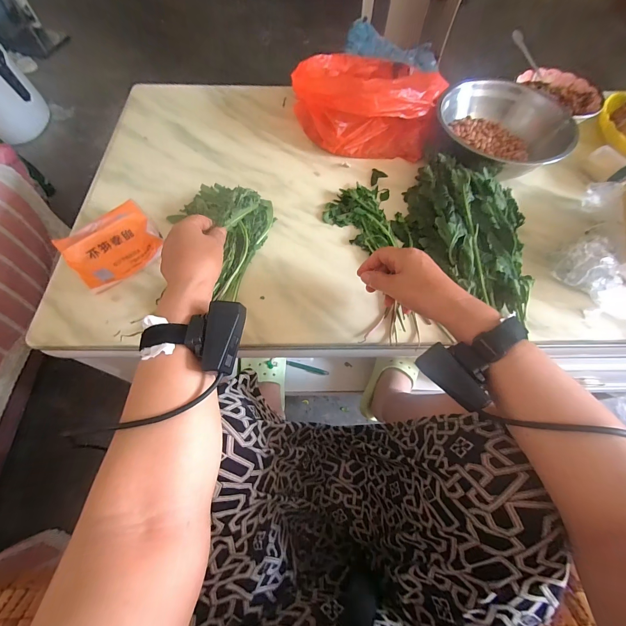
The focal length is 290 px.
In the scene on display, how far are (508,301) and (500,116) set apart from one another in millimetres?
405

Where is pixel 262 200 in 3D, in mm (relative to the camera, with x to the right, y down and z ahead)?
(-89, -197, 516)

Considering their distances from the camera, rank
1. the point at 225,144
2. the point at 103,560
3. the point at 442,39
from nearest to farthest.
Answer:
the point at 103,560, the point at 225,144, the point at 442,39

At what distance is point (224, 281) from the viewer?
44.4 cm

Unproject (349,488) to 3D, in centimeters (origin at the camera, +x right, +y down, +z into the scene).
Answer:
(6.1, 29.4, 49.3)

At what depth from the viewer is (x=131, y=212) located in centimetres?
45.2

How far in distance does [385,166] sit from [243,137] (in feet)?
0.975

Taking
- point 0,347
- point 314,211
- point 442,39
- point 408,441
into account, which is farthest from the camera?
point 442,39

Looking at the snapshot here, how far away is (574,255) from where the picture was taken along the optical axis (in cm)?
43.3

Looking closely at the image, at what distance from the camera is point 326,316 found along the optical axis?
444mm

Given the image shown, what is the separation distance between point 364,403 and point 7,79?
1.956 m

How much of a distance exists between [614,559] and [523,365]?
0.146m

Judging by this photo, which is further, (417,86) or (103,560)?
(417,86)

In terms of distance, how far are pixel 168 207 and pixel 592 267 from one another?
68.5cm

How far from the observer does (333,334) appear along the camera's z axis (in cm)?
43.4

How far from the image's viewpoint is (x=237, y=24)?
1633mm

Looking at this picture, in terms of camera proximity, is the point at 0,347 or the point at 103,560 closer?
the point at 103,560

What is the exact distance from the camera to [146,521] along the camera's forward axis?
0.218m

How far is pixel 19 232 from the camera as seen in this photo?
0.807 meters

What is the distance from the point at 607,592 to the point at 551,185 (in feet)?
2.082

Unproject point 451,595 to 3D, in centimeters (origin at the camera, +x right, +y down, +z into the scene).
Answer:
(14.0, 28.6, 29.9)

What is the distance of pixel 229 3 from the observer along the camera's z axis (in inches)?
61.28

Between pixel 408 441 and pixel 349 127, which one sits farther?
pixel 349 127
